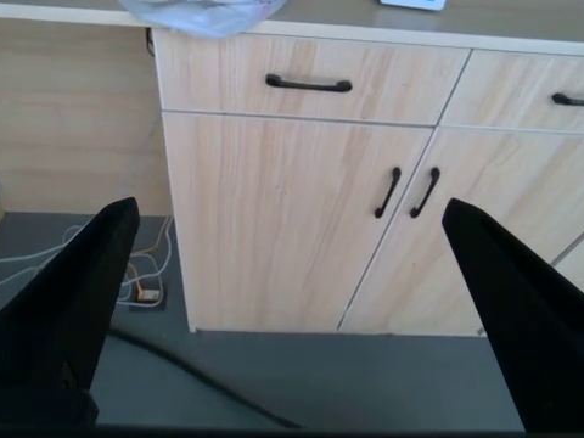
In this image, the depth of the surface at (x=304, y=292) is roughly 102 centimeters.
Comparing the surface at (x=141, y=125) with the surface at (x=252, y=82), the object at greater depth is the surface at (x=141, y=125).
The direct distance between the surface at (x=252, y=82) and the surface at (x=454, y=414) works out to 105 centimeters.
